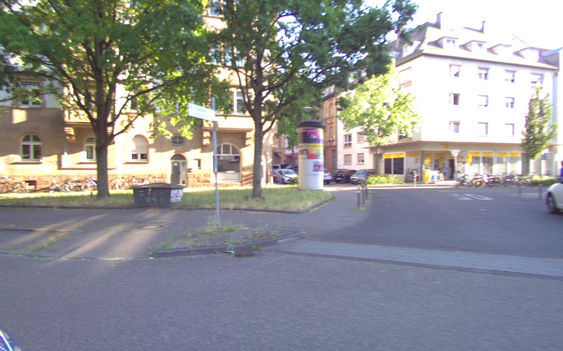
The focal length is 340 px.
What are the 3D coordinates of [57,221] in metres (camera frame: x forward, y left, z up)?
(10.03, 6.80, -1.35)

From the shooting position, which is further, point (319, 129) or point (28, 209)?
point (319, 129)

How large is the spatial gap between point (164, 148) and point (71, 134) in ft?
20.1

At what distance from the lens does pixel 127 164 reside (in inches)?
970

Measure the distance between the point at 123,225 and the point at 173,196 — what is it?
10.8ft

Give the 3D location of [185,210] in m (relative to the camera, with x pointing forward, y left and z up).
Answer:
(11.50, 3.31, -1.17)

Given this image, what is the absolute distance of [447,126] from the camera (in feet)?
112

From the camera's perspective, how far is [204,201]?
1254 centimetres

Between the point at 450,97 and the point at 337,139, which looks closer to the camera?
the point at 450,97

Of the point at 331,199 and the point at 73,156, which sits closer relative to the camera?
the point at 331,199

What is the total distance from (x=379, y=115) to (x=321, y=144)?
14.6m

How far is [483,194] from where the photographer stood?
1859cm

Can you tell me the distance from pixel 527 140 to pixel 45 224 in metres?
36.2

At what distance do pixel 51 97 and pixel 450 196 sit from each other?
2603 centimetres

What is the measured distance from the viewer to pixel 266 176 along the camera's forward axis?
2960 centimetres

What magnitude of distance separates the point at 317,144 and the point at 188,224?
37.9 feet

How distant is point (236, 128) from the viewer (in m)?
26.3

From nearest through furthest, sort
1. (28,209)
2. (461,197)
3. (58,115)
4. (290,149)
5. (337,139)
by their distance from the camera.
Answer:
(28,209)
(461,197)
(58,115)
(337,139)
(290,149)

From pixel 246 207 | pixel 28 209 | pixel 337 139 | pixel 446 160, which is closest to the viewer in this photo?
pixel 246 207

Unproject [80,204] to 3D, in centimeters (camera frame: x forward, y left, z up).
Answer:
(1333, 809, -115)

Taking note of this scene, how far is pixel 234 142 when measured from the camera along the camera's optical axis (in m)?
27.2

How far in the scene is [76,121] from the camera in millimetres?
22503

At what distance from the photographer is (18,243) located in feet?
24.5
